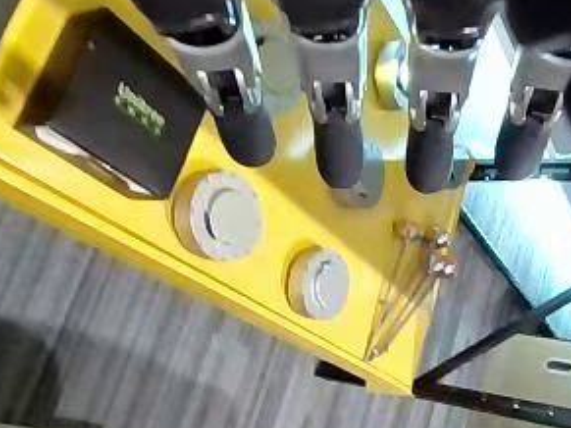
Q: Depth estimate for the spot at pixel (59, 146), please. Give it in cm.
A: 49.2 cm
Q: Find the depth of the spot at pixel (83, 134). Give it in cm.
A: 48.3 cm
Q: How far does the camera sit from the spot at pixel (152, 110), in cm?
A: 51.6 cm
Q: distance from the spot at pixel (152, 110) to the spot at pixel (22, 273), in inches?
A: 12.6 in
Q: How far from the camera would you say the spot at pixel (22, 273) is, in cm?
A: 73.3 cm
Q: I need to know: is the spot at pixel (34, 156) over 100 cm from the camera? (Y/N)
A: N
